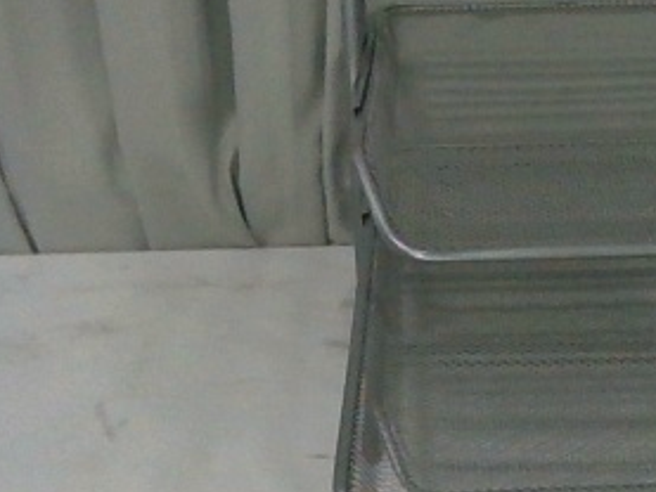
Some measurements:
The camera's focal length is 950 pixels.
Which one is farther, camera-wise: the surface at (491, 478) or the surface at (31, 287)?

The surface at (31, 287).

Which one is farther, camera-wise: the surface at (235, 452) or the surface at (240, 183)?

The surface at (240, 183).

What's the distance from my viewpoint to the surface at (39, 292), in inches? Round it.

Around 29 inches.

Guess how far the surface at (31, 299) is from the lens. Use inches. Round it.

Around 28 inches.

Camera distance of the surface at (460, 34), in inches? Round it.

Around 28 inches.

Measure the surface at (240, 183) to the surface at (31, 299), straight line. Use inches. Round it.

Around 7 inches.

